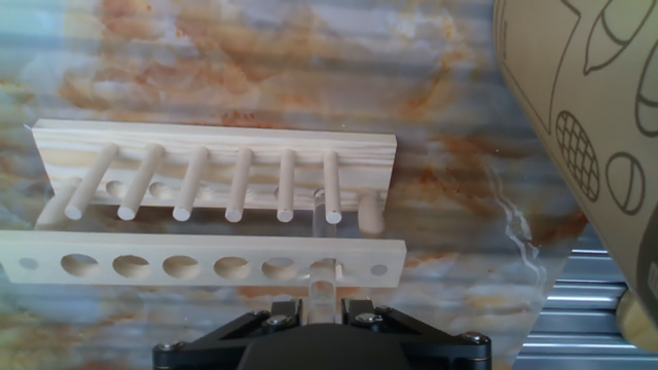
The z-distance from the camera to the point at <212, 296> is 42.3 cm.
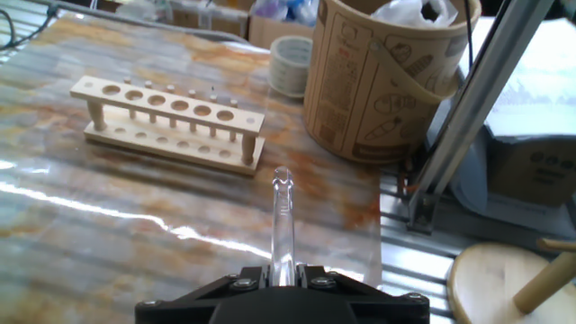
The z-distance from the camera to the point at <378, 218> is 53.2 cm.
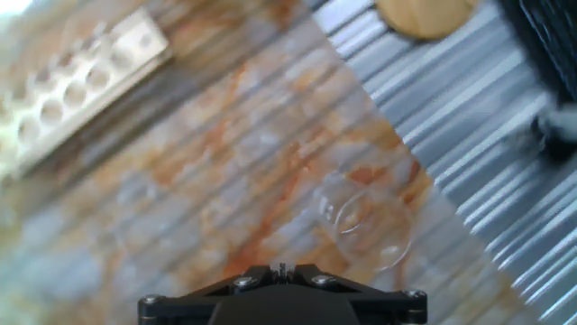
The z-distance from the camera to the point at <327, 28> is 54.5 cm.
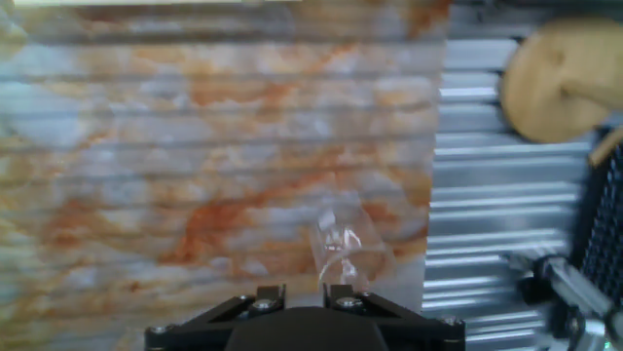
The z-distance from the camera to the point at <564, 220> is 65.2 cm.
